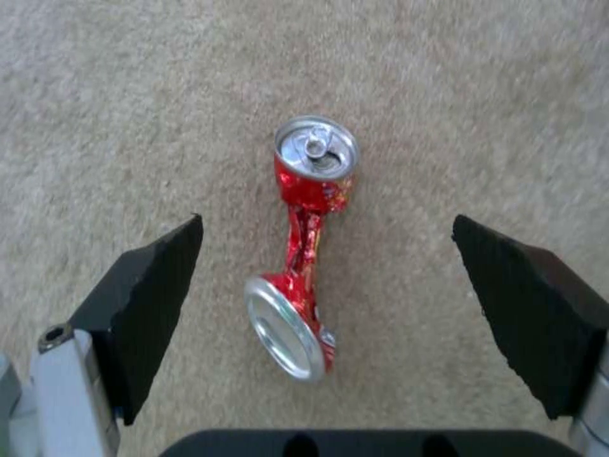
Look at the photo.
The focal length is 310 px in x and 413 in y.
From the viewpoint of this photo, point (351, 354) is 179 millimetres away.
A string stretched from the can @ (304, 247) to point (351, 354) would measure 55 millimetres.
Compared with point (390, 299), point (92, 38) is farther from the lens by 71 millimetres.
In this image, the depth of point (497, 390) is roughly 166 millimetres.
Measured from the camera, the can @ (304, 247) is 176 millimetres away.
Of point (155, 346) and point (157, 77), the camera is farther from point (157, 77).
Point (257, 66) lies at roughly 230 millimetres from the camera.
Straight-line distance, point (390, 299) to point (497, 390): 68 millimetres.
